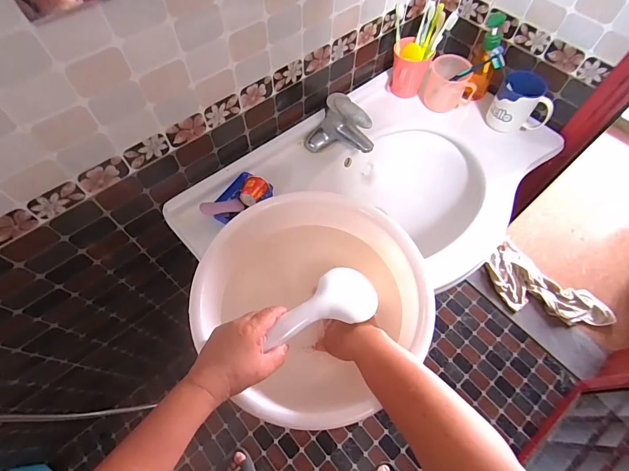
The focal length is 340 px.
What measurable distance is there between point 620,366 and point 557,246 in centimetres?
50.5

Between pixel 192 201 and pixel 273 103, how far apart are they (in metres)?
0.25

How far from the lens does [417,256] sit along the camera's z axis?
500 mm

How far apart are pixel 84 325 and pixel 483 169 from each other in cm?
94.9

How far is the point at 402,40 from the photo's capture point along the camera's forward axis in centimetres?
81.4

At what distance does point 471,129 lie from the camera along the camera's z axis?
0.80 metres

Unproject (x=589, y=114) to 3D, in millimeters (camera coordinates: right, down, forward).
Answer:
(581, -255, 721)

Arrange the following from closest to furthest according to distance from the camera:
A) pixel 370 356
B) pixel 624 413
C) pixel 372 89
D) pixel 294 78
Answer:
pixel 370 356 < pixel 294 78 < pixel 372 89 < pixel 624 413

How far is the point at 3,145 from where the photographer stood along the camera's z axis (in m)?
0.42

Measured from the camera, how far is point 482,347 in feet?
4.18

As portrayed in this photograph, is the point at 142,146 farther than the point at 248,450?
No

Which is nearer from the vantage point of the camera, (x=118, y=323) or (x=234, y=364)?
(x=234, y=364)

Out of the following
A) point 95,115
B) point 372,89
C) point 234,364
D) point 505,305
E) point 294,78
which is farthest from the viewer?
point 505,305

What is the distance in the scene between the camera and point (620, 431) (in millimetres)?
990

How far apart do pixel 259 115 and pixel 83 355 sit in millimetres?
744

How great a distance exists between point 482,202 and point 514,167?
0.417ft

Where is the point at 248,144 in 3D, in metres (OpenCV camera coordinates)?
(-0.140, -0.193, 0.721)

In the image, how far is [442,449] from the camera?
31.4 cm

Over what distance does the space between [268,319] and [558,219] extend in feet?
5.41

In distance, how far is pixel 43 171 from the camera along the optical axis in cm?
47.7

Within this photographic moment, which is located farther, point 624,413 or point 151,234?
point 624,413

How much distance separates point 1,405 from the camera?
0.76m

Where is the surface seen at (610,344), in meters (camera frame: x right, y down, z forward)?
(1.101, 0.406, 1.273)
